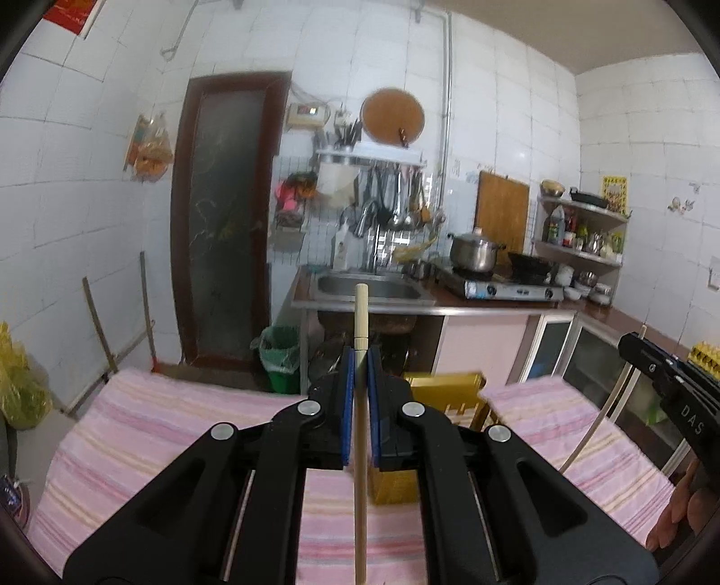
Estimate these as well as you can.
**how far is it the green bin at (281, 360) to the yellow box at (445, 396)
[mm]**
1057mm

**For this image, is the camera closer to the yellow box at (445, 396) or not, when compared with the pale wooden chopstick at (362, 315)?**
nope

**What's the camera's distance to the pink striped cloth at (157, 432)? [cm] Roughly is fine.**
31cm

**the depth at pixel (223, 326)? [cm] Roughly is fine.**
162cm

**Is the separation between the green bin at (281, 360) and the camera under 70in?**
yep

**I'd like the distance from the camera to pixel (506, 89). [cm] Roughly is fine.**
139cm

